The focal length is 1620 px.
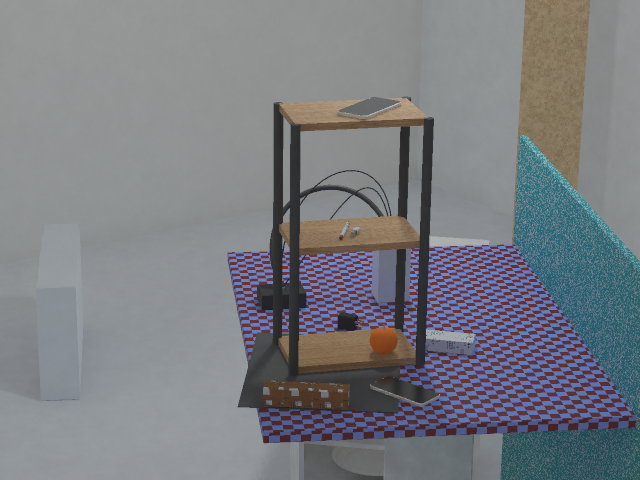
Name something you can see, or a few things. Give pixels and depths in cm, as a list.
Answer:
- box [306, 395]: 342.6 cm
- phone [369, 108]: 351.9 cm

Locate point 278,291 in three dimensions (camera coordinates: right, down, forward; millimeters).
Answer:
(-95, 118, 3719)

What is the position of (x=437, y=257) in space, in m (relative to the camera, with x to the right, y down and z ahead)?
(0.316, 0.047, 4.355)

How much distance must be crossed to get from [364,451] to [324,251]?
1609mm

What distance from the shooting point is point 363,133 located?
753.8cm

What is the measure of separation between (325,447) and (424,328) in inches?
58.63

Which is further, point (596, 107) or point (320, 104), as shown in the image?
point (596, 107)

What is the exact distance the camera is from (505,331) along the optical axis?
12.678 feet

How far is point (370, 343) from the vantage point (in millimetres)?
3667

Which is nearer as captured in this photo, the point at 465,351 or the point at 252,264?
the point at 465,351

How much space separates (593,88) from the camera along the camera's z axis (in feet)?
22.01

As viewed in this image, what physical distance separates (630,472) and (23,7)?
3696 millimetres

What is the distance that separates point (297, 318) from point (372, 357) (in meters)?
0.22

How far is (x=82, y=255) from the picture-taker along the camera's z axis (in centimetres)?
671.7

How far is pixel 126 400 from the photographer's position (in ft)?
17.64

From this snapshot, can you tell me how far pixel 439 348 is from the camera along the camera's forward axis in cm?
373.6

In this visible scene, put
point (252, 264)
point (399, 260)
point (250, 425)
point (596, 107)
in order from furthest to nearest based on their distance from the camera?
1. point (596, 107)
2. point (250, 425)
3. point (252, 264)
4. point (399, 260)

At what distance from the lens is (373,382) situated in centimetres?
356.7
